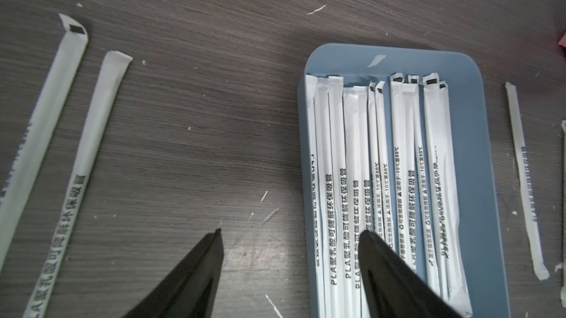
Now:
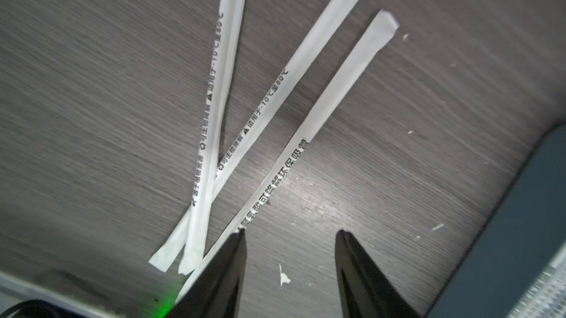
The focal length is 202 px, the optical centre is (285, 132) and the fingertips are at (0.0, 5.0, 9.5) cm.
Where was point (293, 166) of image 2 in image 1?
[80, 206]
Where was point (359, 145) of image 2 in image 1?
[146, 157]
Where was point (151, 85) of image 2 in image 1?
out of view
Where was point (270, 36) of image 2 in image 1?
[11, 102]
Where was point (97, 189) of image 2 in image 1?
out of view
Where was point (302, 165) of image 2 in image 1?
[95, 201]
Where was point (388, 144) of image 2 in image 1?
[174, 146]
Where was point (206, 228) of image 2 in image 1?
out of view
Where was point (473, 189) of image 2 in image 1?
[273, 149]
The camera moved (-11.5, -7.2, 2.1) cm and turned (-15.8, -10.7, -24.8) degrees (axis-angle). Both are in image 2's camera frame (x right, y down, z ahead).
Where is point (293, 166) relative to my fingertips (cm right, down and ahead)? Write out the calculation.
In image 1: (80, 206)
Lens distortion: small
Corrected for the turn = (80, 206) rotated by (15.8, 10.7, 24.8) degrees = (146, 73)
Parallax in x = 146 - 293 = -147 px
Pixels from centre = 146 - 285 = -139 px
Depth = (focal length * move right - pixels from centre * move ahead) / parallax = (202 * (-11.5) - (-139) * 2.1) / (-147) = (-2323 - (-291.9)) / (-147) = -2031.1 / (-147) = 13.8 cm
Right of the camera = (x - centre x) * depth / focal length = (293 - 285) * 13.8 / 202 = 0.5 cm
Down from the camera = (y - centre y) * depth / focal length = (166 - 132) * 13.8 / 202 = 2.3 cm
Offset = (right, down, depth) - fingertips = (0.5, 2.3, 13.8) - (0.0, 5.0, 9.5) = (0.5, -2.7, 4.3) cm
Between the fingers? no
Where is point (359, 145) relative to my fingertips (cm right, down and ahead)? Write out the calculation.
In image 1: (146, 157)
Lens distortion: small
Corrected for the turn = (146, 157) rotated by (15.8, 10.7, 24.8) degrees = (204, 53)
Parallax in x = 204 - 359 = -155 px
Pixels from centre = 204 - 285 = -81 px
Depth = (focal length * move right - pixels from centre * move ahead) / parallax = (202 * (-11.5) - (-81) * 2.1) / (-155) = (-2323 - (-170.1)) / (-155) = -2152.9 / (-155) = 13.9 cm
Right of the camera = (x - centre x) * depth / focal length = (359 - 285) * 13.9 / 202 = 5.1 cm
Down from the camera = (y - centre y) * depth / focal length = (145 - 132) * 13.9 / 202 = 0.9 cm
Offset = (right, down, depth) - fingertips = (5.1, 0.9, 13.9) - (0.0, 5.0, 9.5) = (5.1, -4.1, 4.4) cm
Between the fingers? no
